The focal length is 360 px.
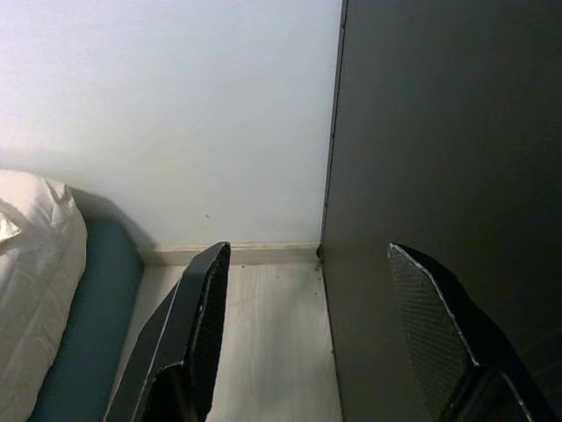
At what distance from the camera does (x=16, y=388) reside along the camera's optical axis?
20.60 inches

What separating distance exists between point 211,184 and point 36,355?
1.328ft

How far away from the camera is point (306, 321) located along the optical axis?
86.1 centimetres

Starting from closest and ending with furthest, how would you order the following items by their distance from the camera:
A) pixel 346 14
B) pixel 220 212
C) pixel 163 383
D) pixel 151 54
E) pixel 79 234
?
pixel 163 383 → pixel 346 14 → pixel 151 54 → pixel 79 234 → pixel 220 212

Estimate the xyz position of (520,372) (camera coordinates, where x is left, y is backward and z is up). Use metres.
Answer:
(-0.042, -0.065, -0.029)

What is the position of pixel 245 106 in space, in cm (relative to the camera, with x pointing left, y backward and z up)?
(6.1, -60.0, 16.8)

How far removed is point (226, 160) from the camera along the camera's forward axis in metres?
0.691

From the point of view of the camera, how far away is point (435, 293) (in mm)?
84

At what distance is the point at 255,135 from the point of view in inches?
25.39

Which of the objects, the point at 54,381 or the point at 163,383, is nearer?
the point at 163,383

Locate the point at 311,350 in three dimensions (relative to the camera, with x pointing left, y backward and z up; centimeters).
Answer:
(-6.5, -81.7, -31.8)

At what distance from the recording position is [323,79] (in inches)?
22.05

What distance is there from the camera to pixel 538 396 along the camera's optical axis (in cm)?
6.2

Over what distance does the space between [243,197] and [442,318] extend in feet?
2.312

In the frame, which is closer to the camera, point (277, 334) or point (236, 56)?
point (236, 56)

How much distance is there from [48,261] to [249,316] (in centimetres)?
44.6

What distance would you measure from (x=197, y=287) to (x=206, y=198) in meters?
0.711

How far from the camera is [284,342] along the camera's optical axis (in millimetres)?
829

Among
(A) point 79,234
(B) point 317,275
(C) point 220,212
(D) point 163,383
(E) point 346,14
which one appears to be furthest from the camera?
(B) point 317,275

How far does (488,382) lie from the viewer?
6.6 centimetres

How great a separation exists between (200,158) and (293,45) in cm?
27.7

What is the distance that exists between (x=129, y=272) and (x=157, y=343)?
0.880 meters

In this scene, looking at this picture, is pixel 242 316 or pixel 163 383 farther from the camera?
pixel 242 316
